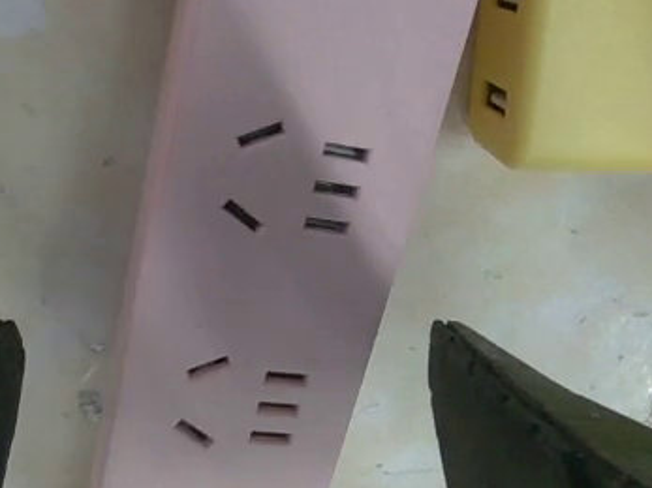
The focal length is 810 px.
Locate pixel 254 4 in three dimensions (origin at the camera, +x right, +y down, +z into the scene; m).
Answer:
(-0.011, -0.035, 0.119)

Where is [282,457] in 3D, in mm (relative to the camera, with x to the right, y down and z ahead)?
(-9, 40, 152)

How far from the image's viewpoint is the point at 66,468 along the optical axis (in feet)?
0.58

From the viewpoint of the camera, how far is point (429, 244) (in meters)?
0.17

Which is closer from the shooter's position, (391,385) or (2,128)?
(2,128)

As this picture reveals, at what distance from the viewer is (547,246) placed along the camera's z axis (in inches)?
7.05

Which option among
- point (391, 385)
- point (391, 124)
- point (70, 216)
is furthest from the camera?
point (391, 385)

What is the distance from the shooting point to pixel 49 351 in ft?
0.54

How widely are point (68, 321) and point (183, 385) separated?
0.121ft

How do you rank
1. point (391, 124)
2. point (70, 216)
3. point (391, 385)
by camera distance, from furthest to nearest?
1. point (391, 385)
2. point (70, 216)
3. point (391, 124)

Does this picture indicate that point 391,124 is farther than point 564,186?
No

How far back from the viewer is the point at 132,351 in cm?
13.6

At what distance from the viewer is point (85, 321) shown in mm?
164

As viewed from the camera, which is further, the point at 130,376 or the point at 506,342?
the point at 506,342

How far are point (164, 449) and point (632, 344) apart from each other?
4.33 inches

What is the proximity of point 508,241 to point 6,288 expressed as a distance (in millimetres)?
104

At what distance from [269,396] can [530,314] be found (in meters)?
0.07

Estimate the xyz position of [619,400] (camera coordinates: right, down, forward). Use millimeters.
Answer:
(67, 37, 199)

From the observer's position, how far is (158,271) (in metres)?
0.13

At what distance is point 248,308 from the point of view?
138 millimetres

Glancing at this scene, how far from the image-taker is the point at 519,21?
13.5cm

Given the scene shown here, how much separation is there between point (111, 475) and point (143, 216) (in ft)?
0.16
